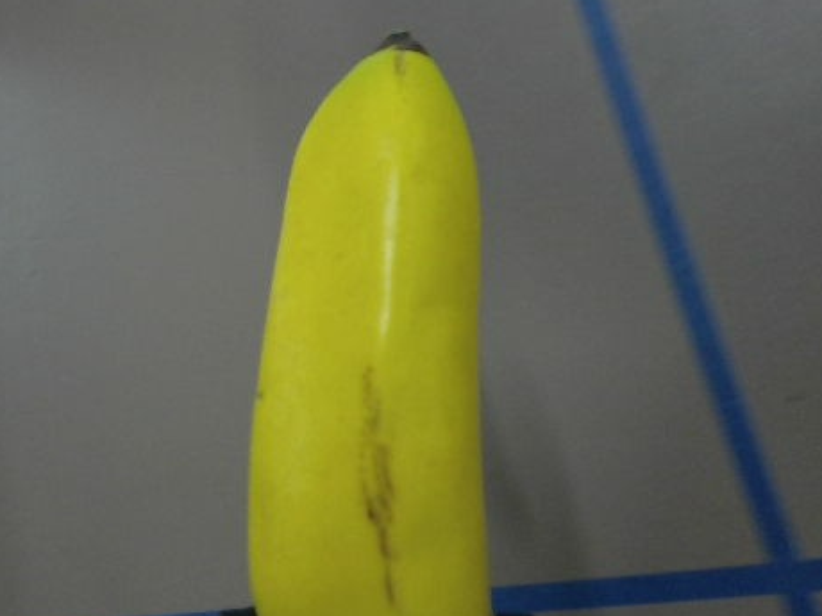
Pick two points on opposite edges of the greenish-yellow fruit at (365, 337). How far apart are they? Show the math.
Actual size ≈ 3.9 cm
Edges: (265, 340), (476, 334)
Size in the image = √((476 - 265)² + (340 - 334)²) = 211 px
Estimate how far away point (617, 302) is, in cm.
31.6
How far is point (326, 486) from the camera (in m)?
0.135
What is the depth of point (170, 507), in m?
0.397
